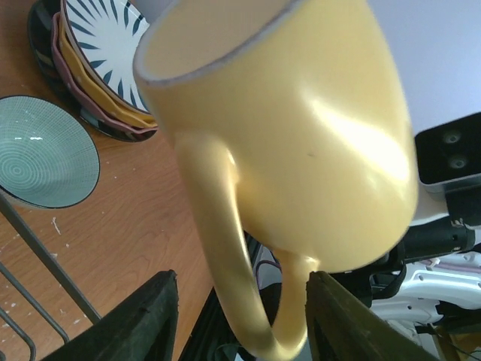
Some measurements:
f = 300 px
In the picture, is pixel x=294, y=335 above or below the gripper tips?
Pixel x=294, y=335 appears below the gripper tips in the picture.
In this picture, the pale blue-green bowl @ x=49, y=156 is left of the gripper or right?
Left, as far as I can tell.
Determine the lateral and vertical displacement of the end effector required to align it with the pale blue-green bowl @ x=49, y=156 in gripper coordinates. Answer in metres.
The gripper should go 0.208 metres left and 0.035 metres down.
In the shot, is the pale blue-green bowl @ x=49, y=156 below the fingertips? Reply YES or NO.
NO.
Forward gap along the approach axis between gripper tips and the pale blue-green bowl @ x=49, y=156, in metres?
Approx. 0.223 metres.
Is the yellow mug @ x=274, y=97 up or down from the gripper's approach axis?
For pointing at the yellow mug @ x=274, y=97, the required vertical shift in the gripper frame is up.
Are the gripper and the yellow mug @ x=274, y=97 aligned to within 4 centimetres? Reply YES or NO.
NO
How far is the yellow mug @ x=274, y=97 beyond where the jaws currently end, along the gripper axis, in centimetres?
About 0.6 centimetres, forward only.
